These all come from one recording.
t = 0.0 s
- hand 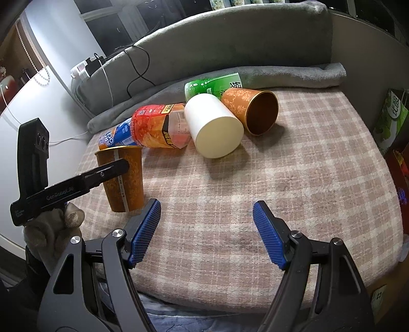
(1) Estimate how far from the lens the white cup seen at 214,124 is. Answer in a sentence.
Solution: The z-distance from the camera to the white cup seen at 214,124 is 20.0 cm.
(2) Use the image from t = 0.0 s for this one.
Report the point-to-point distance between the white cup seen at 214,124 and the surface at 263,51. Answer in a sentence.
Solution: The estimated distance from the surface at 263,51 to the white cup seen at 214,124 is 25.5 cm.
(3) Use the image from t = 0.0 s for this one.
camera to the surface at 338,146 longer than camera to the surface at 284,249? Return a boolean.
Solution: True
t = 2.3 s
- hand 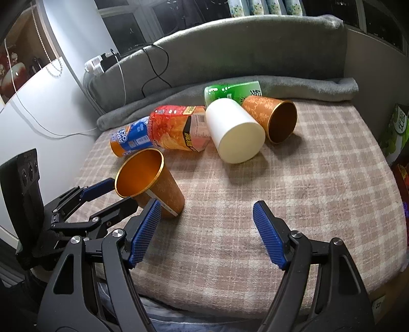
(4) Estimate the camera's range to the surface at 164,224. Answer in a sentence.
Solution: From the viewpoint of this photo, the surface at 164,224 is 21.5 cm away.
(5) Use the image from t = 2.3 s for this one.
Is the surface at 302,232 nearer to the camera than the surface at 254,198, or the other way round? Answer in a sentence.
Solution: From the camera's viewpoint, the closer of the surface at 254,198 and the surface at 302,232 is the surface at 302,232.
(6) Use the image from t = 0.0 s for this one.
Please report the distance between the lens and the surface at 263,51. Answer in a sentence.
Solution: The depth of the surface at 263,51 is 28.1 cm.
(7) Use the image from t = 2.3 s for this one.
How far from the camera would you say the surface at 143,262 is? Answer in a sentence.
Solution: The depth of the surface at 143,262 is 18.1 cm.
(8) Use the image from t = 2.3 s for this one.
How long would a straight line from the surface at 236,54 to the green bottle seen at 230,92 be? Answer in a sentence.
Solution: The direct distance between the surface at 236,54 and the green bottle seen at 230,92 works out to 11.7 cm.
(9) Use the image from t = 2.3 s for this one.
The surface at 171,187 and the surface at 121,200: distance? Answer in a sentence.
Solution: The Euclidean distance from the surface at 171,187 to the surface at 121,200 measures 6.5 cm.
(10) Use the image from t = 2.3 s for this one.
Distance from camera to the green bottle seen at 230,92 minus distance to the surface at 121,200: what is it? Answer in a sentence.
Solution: The additional distance from the camera to the green bottle seen at 230,92, beyond the surface at 121,200, is 15.5 cm.
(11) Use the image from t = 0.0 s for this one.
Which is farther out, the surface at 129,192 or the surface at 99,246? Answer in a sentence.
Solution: Ranking the surface at 129,192 and the surface at 99,246 by depth, the farther comes out as the surface at 129,192.
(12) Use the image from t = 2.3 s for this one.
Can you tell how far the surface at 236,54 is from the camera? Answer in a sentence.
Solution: As far as I can tell, the surface at 236,54 is 30.4 cm from the camera.
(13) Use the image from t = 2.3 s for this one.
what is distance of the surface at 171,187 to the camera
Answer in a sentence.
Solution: The surface at 171,187 is at a depth of 18.6 cm.
